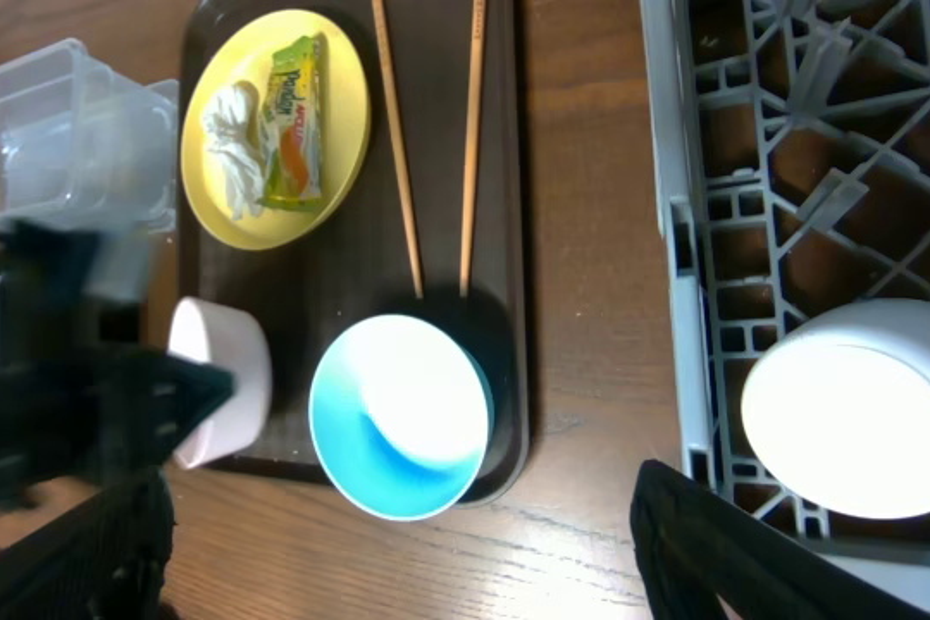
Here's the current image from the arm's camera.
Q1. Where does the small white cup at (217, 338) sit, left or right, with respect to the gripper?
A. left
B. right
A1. A. left

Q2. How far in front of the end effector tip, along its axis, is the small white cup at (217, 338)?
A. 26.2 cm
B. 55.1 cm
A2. A. 26.2 cm

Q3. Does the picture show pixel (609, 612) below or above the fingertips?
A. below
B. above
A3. A. below

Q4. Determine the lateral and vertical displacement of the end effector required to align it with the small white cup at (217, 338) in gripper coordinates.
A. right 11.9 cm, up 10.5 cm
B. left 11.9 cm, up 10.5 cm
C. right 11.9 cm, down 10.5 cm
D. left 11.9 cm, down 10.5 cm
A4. D. left 11.9 cm, down 10.5 cm

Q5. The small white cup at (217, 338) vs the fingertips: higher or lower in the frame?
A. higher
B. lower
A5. A. higher

